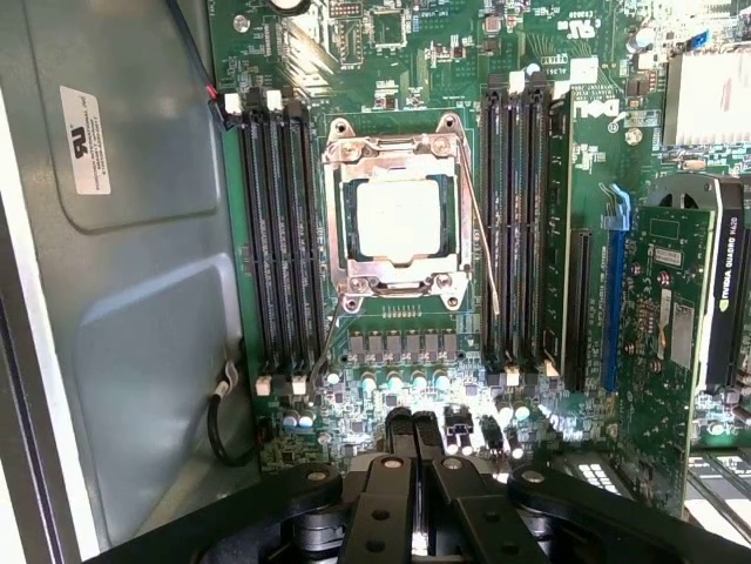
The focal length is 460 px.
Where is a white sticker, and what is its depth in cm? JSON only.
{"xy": [90, 141], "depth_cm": 14.0}
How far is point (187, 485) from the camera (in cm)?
20.2
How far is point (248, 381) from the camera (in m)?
0.271
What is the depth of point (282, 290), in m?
0.254
